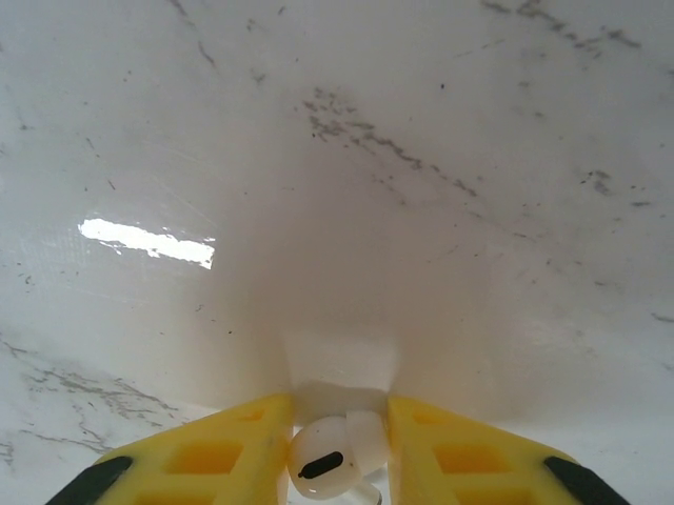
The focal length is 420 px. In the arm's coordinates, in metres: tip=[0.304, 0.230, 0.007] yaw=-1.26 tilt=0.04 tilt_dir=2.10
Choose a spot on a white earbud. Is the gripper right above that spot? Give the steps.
White earbud: at (332, 460)
Where the gripper would land: (338, 413)
Error right in the image ≈ 0.000 m
Error up in the image ≈ -0.001 m
Image right, in the arm's axes = (cos(yaw), sin(yaw)) = (cos(-1.26), sin(-1.26)) = (0.306, -0.952)
Image up, in the arm's axes = (-sin(yaw), cos(yaw)) = (0.952, 0.306)
Move = error right * image right + error up * image up = 0.000 * (0.306, -0.952) + (-0.001) * (0.952, 0.306) = (-0.001, 0.000) m
Goal = tip + move = (0.304, 0.230) + (-0.001, 0.000) = (0.303, 0.230) m
Length of the move = sqrt((-0.001)^2 + 0.000^2) = 0.001 m
Lined up (within 0.02 m)? 0.001 < 0.02, so yes
